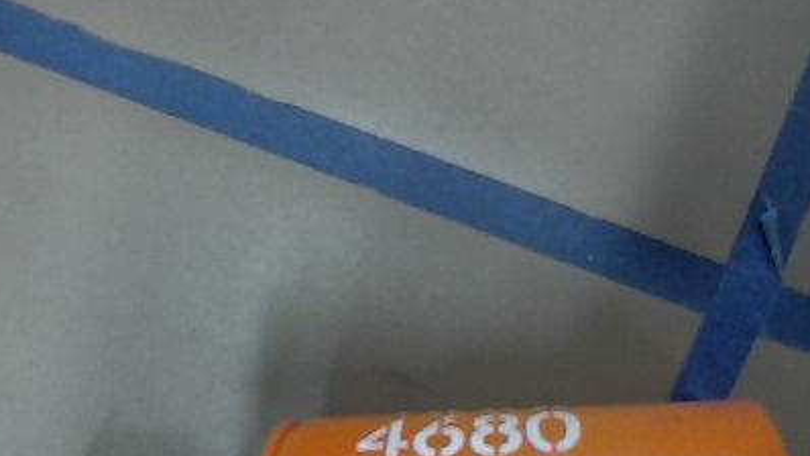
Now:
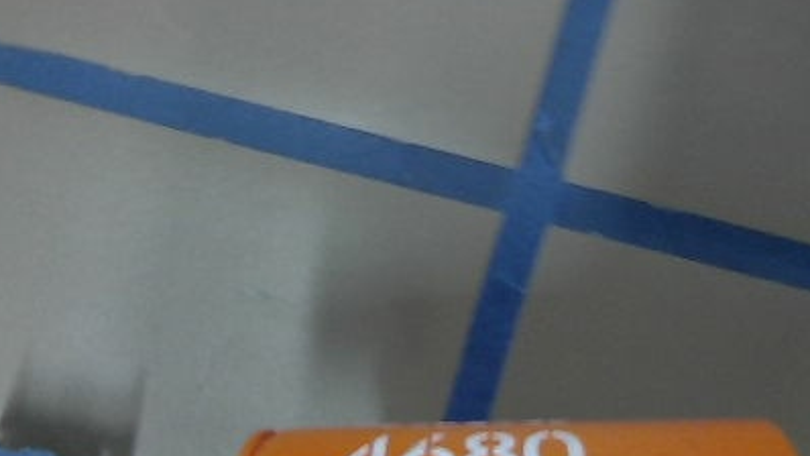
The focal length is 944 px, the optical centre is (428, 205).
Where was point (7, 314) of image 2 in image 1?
[91, 366]
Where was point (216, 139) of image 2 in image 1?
[364, 188]
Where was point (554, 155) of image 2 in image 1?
[776, 253]
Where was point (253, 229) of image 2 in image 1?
[396, 299]
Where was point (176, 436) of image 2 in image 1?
out of view
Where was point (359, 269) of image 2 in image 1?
[519, 362]
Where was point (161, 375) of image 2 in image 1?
out of view
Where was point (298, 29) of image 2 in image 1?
[478, 67]
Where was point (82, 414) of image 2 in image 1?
out of view
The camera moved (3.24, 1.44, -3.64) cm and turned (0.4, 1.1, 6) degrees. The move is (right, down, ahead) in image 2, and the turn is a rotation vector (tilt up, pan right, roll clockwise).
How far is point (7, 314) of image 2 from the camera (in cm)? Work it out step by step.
Same point in image 1: (91, 366)
Lens distortion: small
Without the rotation = (91, 366) rotated by (-0.4, -1.1, -6) degrees = (89, 410)
Parallax in y = 410 − 314 = 96 px
Pixels from centre = 410 − 205 = 205 px
Depth = (focal length × move down − pixels from centre × move ahead) / parallax = (944 × 1.44 − 205 × (-3.64)) / 96 = (1359.36 − (-746.2)) / 96 = 2105.56 / 96 = 21.9 cm
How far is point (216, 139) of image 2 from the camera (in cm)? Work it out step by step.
Same point in image 1: (364, 188)
Lens distortion: small
Without the rotation = (364, 188) rotated by (-0.4, -1.1, -6) degrees = (345, 202)
Parallax in x = 345 − 216 = 129 px
Pixels from centre = 345 − 428 = -83 px
Depth = (focal length × move right − pixels from centre × move ahead) / parallax = (944 × 3.24 − (-83) × (-3.64)) / 129 = (3058.56 − 302.12) / 129 = 2756.44 / 129 = 21.4 cm
